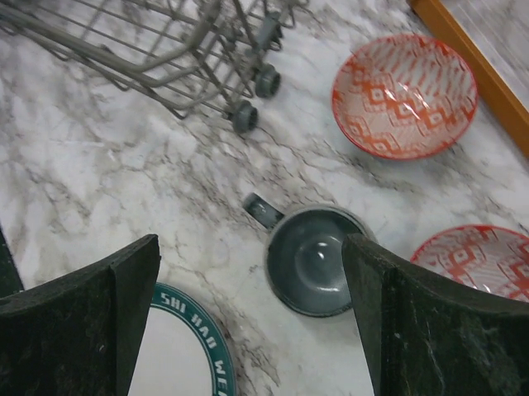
To grab the mug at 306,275, should the operator jog the gripper to the left or right, as seen in the camera image? right
From the wrist camera's view, which side of the mug faces away from the gripper: right or left? right
Between the lettered plate at 184,359 and the image centre, which has the smaller pixel x-coordinate, the centre or the object? the object
The lettered plate at 184,359 lands on which side, left or right, if the image is flipped top-to-bottom? left
